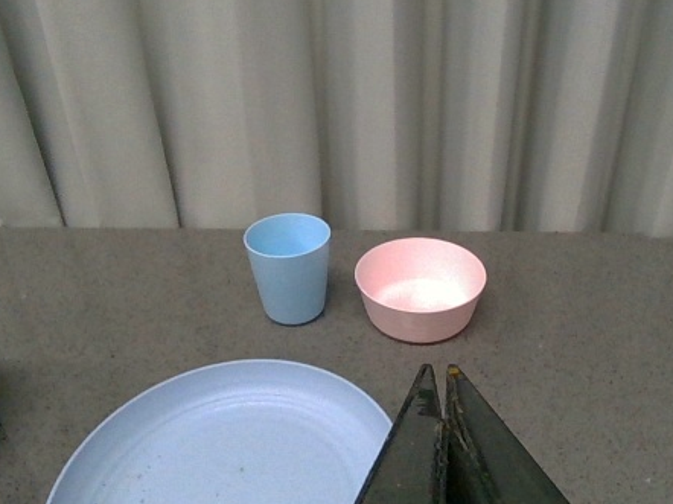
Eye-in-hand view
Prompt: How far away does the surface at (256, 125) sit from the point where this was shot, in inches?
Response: 25.4 inches from the camera.

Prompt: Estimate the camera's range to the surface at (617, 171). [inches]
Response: The surface at (617, 171) sits about 26.9 inches away.

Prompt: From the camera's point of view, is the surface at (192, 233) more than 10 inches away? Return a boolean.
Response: True

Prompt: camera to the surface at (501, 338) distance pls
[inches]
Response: 20.9 inches from the camera.

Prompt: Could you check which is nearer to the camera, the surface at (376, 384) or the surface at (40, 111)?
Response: The surface at (376, 384), by the look of it.

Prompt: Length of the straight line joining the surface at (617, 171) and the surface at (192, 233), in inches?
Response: approx 19.7 inches

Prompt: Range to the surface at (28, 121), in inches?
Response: It's roughly 27.0 inches from the lens.

